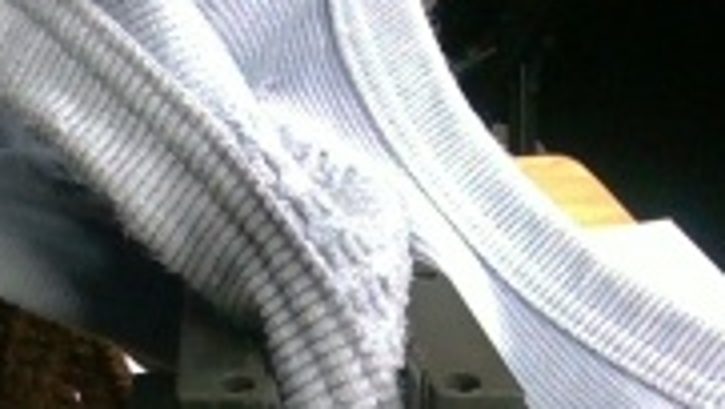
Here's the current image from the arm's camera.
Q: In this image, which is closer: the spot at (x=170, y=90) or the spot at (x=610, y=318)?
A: The spot at (x=170, y=90)
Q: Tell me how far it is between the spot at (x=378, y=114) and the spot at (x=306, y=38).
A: Approximately 15mm
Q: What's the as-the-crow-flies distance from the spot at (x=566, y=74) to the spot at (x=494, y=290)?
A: Approximately 1546mm
